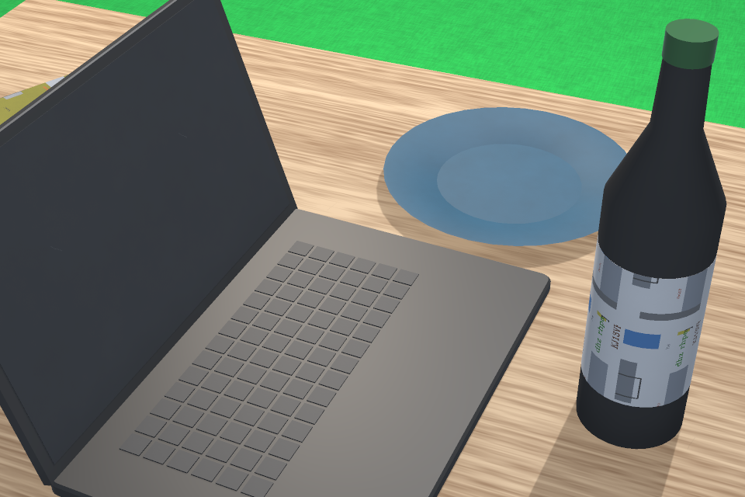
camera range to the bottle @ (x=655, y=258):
75 cm
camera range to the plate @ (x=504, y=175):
112 cm
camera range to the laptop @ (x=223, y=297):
97 cm
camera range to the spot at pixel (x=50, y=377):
81 cm
